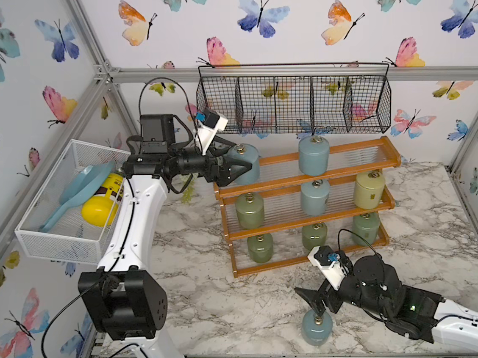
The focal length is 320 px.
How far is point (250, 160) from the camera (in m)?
0.75
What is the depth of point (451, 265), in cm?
98.1
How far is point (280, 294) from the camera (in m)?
0.92
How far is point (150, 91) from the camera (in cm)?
101.5
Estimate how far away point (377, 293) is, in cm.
57.2
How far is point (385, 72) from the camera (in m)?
0.94
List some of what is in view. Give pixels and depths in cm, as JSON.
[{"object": "yellow-green canister", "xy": [368, 189], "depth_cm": 87.1}]
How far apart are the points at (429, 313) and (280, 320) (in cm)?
44.0
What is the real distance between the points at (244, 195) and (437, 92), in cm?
70.7
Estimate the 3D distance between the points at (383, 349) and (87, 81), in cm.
109.4
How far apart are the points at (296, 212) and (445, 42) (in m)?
0.63
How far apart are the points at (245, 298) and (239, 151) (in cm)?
42.8
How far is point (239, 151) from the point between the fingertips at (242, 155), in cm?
1.1
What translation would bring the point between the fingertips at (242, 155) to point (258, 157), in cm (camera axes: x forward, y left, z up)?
-0.3, -3.7, -0.6
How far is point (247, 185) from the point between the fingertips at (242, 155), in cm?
8.0
